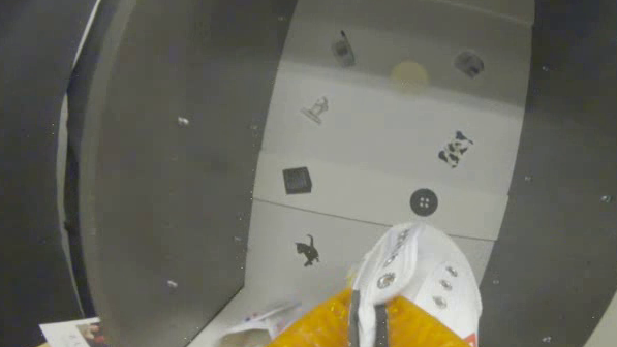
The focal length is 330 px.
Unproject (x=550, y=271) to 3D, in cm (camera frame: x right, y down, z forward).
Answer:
(22.5, 11.3, 24.3)

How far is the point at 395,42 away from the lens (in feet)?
1.332

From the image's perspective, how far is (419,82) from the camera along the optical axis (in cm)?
40.5

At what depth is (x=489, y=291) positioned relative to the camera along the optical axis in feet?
1.232

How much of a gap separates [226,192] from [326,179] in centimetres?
13.6

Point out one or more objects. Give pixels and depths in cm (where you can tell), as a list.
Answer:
- open shoe cabinet [185,124]: 25.8 cm
- white shoe [419,273]

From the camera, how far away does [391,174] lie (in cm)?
42.2

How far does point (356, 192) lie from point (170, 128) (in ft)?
0.876

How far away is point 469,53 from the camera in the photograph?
1.270ft

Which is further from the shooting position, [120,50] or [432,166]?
[432,166]

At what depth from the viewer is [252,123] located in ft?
1.316

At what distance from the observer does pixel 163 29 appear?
190 millimetres

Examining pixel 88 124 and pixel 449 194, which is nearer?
pixel 88 124

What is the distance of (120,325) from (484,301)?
0.431 m

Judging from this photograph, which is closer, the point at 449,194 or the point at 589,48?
the point at 589,48

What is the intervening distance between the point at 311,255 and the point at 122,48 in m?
0.378

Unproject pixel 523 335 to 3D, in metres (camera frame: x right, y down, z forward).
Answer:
(0.211, 0.199, 0.250)

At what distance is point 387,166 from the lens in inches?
16.64
